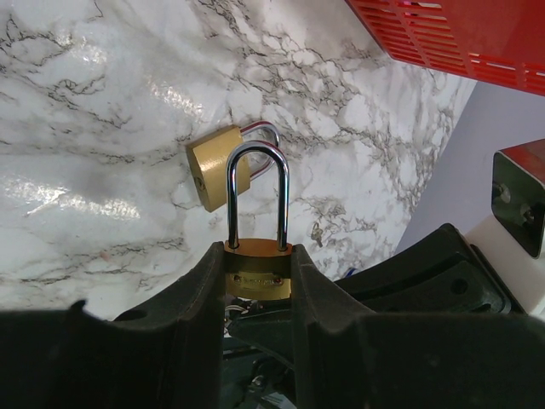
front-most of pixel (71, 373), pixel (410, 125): pixel (71, 373)
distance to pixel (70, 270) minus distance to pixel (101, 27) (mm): 43
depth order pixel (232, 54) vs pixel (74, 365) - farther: pixel (232, 54)
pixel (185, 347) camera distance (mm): 70
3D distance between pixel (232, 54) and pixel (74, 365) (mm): 282
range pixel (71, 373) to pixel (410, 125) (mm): 615
